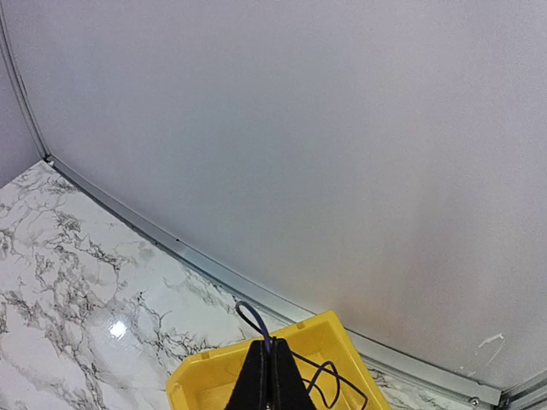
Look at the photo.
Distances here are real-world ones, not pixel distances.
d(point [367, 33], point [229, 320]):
32.3 centimeters
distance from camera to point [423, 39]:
12.4 centimeters
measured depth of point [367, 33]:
14.1 centimeters
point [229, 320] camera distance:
33.6 centimeters
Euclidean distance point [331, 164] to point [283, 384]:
16.7 centimeters
